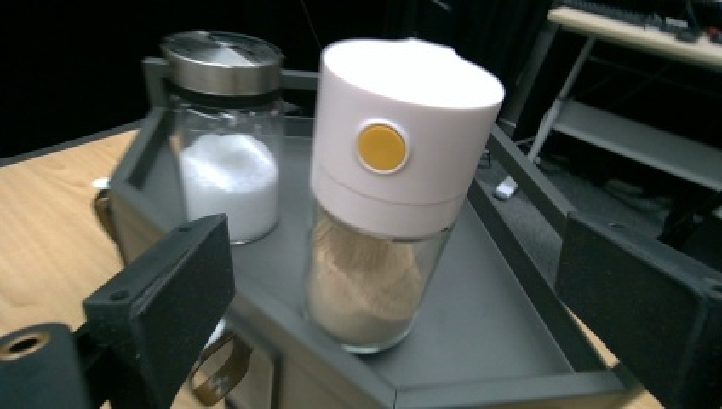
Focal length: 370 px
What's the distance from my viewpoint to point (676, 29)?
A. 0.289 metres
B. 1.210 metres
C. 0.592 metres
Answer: B. 1.210 metres
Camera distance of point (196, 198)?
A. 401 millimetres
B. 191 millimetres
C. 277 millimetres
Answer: B. 191 millimetres
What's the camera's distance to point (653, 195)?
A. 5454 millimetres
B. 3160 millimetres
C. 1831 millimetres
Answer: C. 1831 millimetres
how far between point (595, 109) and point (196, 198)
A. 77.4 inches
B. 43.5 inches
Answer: A. 77.4 inches
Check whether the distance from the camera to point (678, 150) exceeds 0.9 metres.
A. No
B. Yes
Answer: B. Yes
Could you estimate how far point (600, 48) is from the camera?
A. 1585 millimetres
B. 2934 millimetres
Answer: A. 1585 millimetres
